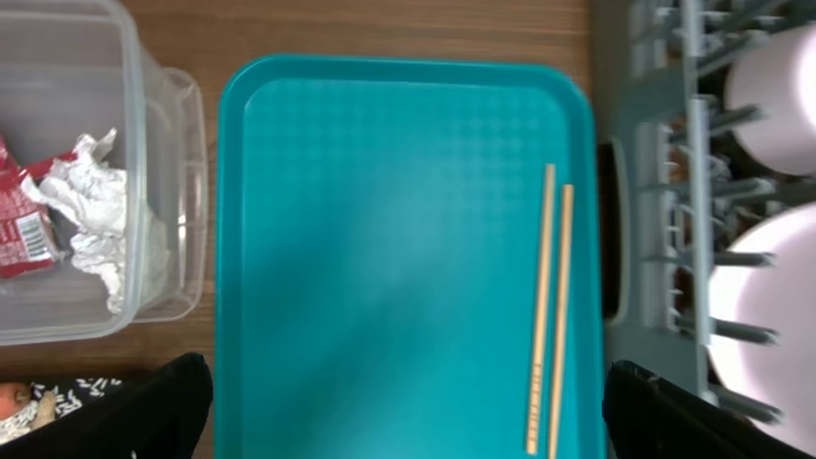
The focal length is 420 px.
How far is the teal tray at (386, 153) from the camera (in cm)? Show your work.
Physical size ≈ 30.1 cm
Edge pixels: (217, 257), (598, 257)
Apparent size = 598 − 217 = 381 px
Distance = focal length × physical size ÷ apparent size = 420 × 30.1 ÷ 381 = 33.2 cm
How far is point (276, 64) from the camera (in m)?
0.32
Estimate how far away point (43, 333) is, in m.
0.21
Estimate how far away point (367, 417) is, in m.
0.32
